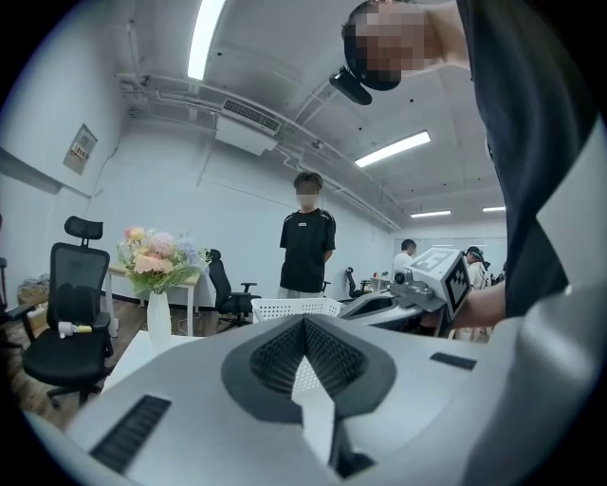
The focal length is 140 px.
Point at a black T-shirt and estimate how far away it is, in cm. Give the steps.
Location: (308, 235)
Edge pixels: (304, 291), (309, 213)
Size in the image = √((309 - 304)² + (291 - 213)²) = 78 px
True size ≈ 64.0 cm
Depth = focal length × true size / size in the image = 140 × 64.0 / 78 = 114.9 cm
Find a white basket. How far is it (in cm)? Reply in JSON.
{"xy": [266, 309], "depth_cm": 48.0}
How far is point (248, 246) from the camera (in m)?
2.48
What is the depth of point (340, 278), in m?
3.77
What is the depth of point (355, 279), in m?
4.16
